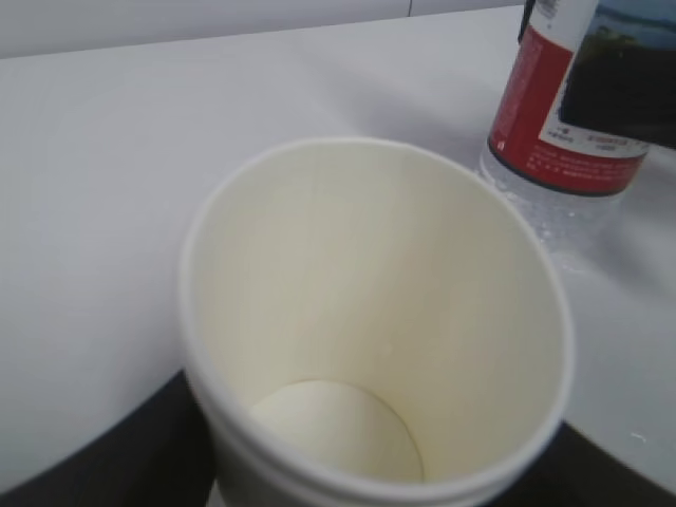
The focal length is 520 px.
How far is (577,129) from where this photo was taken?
0.196m

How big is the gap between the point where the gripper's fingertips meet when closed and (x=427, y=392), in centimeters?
2.5

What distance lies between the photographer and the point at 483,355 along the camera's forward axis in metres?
0.107

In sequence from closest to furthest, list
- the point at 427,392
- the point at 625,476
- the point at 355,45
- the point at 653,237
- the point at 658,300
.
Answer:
the point at 625,476 → the point at 427,392 → the point at 658,300 → the point at 653,237 → the point at 355,45

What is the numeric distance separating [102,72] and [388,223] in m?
0.261

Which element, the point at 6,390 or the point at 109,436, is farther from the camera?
the point at 6,390

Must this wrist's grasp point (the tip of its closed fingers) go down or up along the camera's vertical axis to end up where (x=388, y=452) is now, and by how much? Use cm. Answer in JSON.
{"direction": "down", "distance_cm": 2.7}

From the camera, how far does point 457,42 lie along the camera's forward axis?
43.6 centimetres

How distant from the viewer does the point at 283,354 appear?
141 mm

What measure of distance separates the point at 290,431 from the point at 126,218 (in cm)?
11.8

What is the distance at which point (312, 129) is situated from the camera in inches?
11.41

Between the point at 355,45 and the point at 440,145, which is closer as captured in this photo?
the point at 440,145

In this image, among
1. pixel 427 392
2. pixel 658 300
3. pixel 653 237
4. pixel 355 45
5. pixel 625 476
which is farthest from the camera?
pixel 355 45

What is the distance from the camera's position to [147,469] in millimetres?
72

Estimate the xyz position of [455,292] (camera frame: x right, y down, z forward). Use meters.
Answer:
(0.026, 0.012, 0.116)

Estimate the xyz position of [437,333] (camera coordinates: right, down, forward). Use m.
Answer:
(0.024, 0.023, 0.123)

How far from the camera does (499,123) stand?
22.9 cm

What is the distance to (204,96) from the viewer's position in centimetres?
30.3

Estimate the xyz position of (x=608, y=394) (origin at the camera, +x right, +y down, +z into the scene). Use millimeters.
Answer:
(91, 53, 177)

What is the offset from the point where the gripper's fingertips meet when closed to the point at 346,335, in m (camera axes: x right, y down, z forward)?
(0.000, -0.004, 0.022)

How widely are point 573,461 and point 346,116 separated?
0.255 meters

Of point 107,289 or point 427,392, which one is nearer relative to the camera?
point 427,392

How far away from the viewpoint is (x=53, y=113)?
0.267 metres

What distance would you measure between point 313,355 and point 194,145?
15.4 cm

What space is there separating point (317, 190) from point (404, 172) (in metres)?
0.019

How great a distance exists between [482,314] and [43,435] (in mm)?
120

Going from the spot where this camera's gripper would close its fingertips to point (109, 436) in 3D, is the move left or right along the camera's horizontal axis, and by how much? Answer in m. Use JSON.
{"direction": "left", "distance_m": 0.038}
